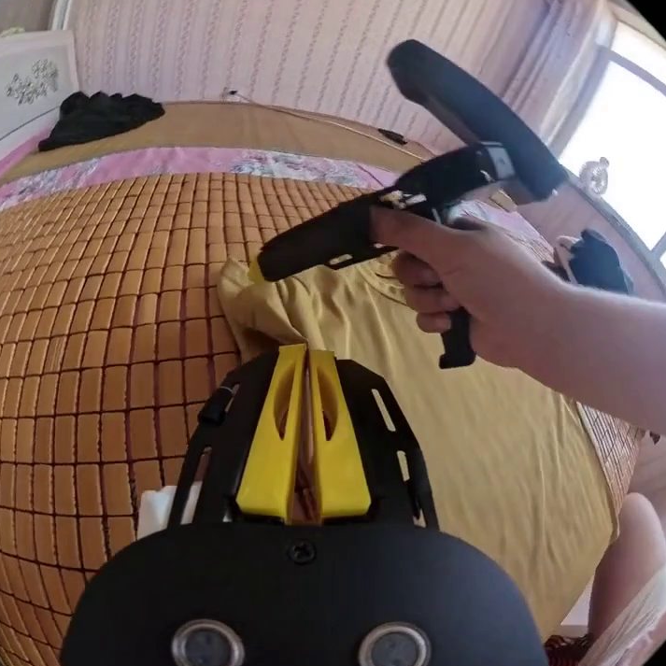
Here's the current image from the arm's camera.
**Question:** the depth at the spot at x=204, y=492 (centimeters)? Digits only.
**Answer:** 5.6

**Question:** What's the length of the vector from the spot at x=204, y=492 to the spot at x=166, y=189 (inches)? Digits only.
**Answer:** 18.7

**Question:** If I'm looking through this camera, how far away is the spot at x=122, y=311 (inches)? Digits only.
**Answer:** 8.0

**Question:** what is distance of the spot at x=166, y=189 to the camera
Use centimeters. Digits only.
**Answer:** 35.0

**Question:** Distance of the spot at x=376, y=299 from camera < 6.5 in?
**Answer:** Nope.

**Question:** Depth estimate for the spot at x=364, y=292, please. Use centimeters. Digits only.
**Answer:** 31.6

